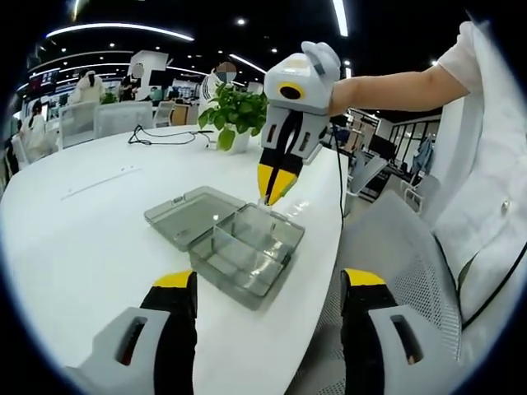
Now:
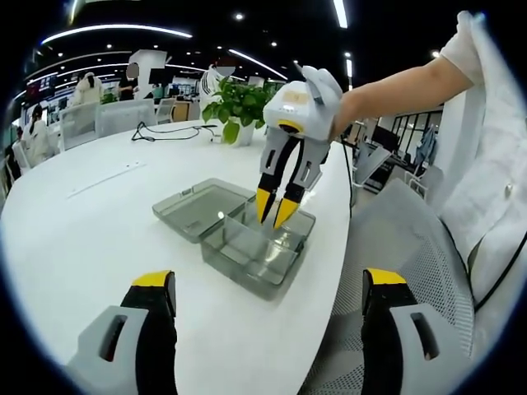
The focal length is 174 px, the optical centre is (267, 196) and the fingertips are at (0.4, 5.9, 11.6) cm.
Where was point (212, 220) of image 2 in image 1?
[201, 229]
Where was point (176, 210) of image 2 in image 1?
[167, 217]
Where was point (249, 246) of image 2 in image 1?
[237, 256]
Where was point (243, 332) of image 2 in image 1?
[228, 339]
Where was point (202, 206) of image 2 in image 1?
[193, 214]
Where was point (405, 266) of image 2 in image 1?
[394, 279]
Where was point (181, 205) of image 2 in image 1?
[172, 212]
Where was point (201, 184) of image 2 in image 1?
[193, 192]
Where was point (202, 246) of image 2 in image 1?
[191, 255]
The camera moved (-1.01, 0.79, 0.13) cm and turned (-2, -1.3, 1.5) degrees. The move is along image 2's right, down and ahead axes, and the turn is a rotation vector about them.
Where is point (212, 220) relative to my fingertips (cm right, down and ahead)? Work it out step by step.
Match in image 1: (201, 229)
Lens distortion: small
Corrected for the turn = (201, 229) rotated by (2, 1.3, -1.5) degrees = (207, 224)
Parallax in x = 207 - 212 = -5 px, too small to triangulate
Depth by eye ~ 25.4 cm
Right of the camera ~ -8.5 cm
Down from the camera ~ 3.8 cm
From the fingertips = (right, down, depth) - fingertips = (-8.5, 3.8, 25.4) - (0.4, 5.9, 11.6) = (-8.9, -2.1, 13.8) cm
Between the fingers? no
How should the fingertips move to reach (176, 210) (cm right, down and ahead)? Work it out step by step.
Match in image 1: (167, 217)
Lens distortion: too large to triangulate
Depth by eye ~ 25.8 cm
Right of the camera ~ -15.0 cm
Down from the camera ~ 2.3 cm
From the fingertips = (right, down, depth) - fingertips = (-15.0, 2.3, 25.8) - (0.4, 5.9, 11.6) = (-15.4, -3.6, 14.2) cm
Between the fingers? no
